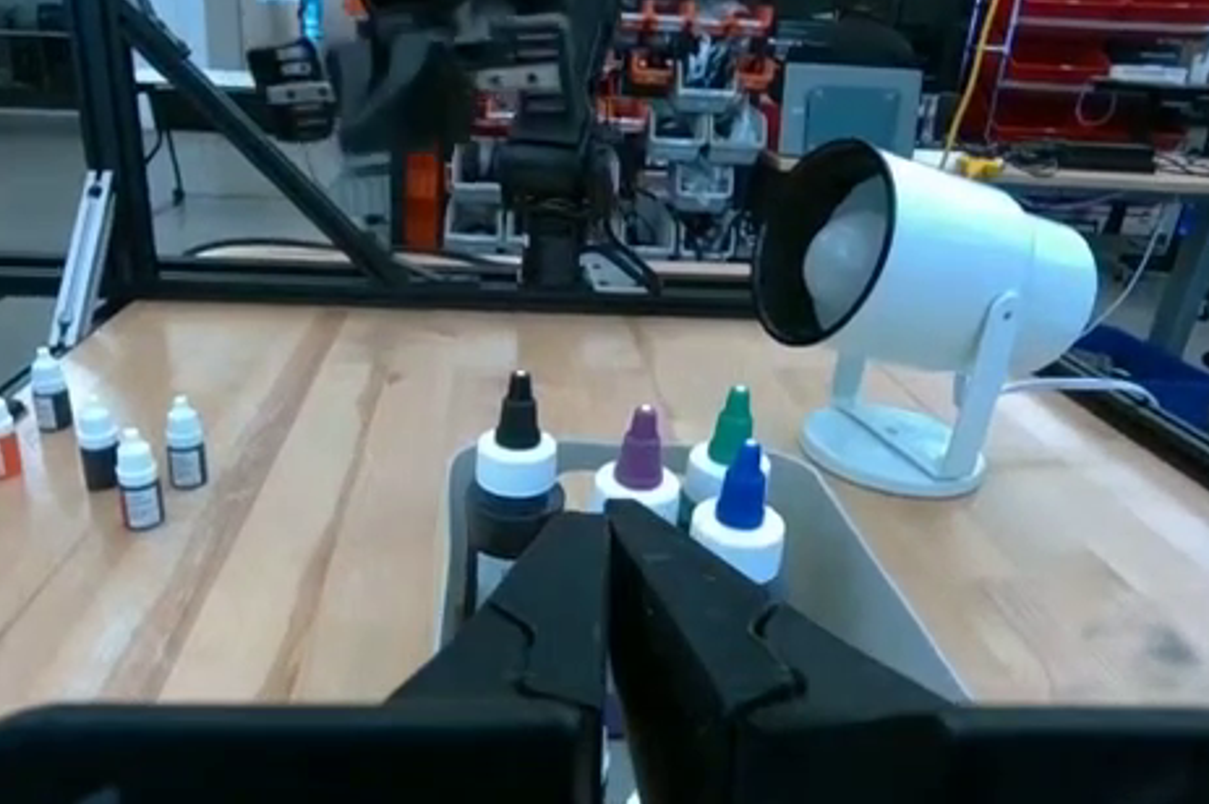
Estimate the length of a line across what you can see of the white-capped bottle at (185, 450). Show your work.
Real size ~ 4.8 cm
Opposite edges: (181, 397), (188, 488)
Size in pixels = sqrt((188 - 181)**2 + (488 - 397)**2) = 91 px
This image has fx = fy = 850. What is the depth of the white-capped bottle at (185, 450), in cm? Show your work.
Depth = focal length * real size / size in pixels = 850 * 4.8 / 91 = 44.8 cm
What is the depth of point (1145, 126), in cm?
347.5
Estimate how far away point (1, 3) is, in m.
4.350
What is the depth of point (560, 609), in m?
0.073
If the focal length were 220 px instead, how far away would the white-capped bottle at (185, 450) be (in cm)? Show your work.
Depth = focal length * real size / size in pixels = 220 * 4.8 / 91 = 11.6 cm
